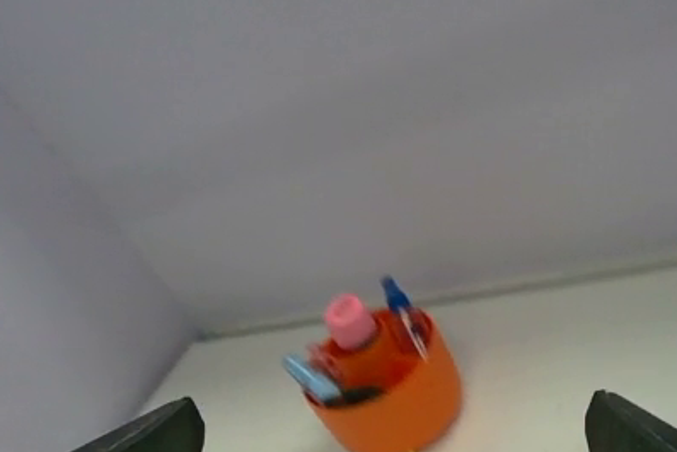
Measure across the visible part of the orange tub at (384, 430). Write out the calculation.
Actual span ≈ 13.4 cm
Edge pixels: (339, 441), (452, 362)
Span in pixels = sqrt((452 - 339)^2 + (441 - 362)^2) = 138 px
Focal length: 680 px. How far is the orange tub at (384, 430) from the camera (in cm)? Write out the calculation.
Depth = focal length * actual span / span in pixels = 680 * 13.4 / 138 = 66.0 cm
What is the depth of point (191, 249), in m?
0.99
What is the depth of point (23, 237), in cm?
88.0
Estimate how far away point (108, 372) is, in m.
0.96
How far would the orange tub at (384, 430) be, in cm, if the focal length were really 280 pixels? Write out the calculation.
Depth = focal length * actual span / span in pixels = 280 * 13.4 / 138 = 27.2 cm
